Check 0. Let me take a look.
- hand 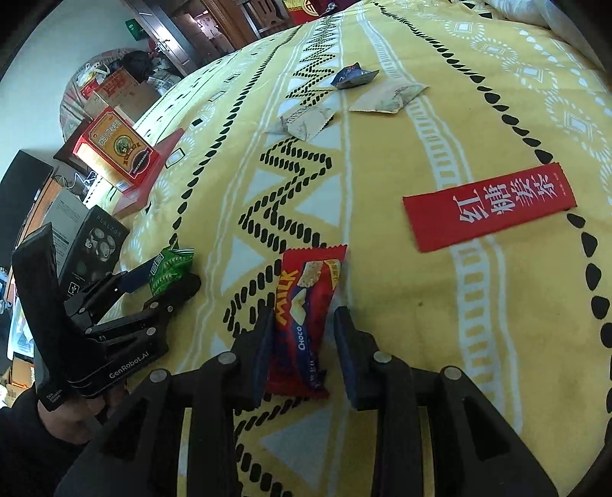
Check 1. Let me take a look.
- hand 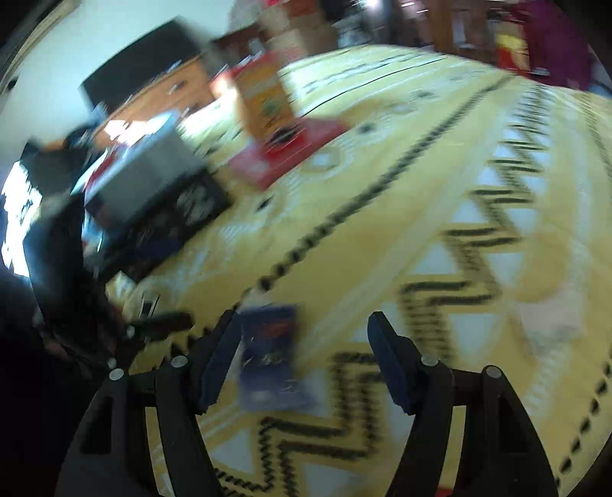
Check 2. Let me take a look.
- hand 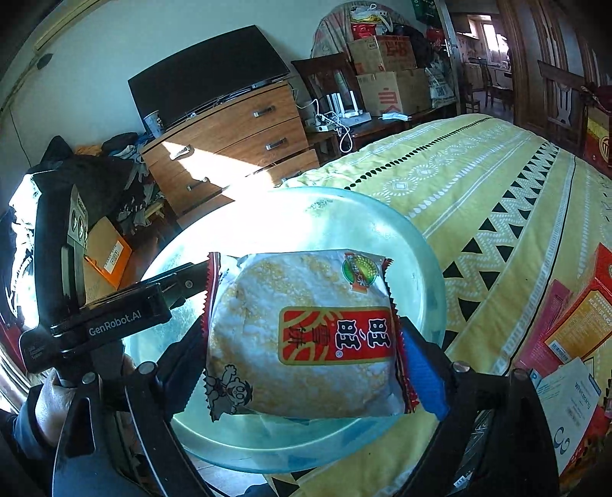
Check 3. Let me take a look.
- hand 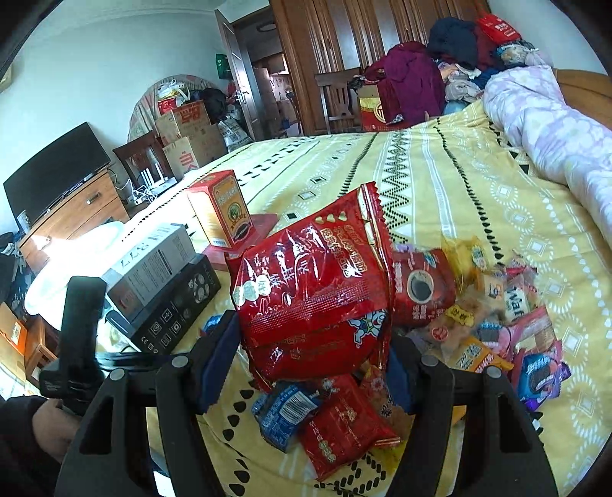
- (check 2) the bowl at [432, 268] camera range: 19.5 cm
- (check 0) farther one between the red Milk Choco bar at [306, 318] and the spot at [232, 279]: The spot at [232, 279]
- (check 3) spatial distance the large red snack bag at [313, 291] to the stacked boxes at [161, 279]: 29.1 cm
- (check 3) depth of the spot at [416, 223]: 41.8 cm
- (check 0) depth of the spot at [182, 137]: 33.8 cm
